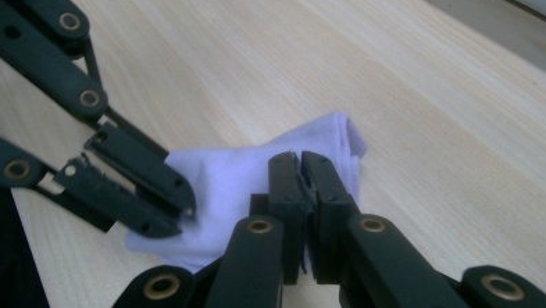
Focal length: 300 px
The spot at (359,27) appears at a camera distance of 0.174 m.
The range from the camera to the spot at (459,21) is 0.170 m.
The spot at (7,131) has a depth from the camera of 0.163 m.
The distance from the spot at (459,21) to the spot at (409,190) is 0.108 m.
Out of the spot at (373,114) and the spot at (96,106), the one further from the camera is the spot at (373,114).
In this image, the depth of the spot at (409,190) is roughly 0.131 m.
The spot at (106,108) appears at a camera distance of 0.088 m.
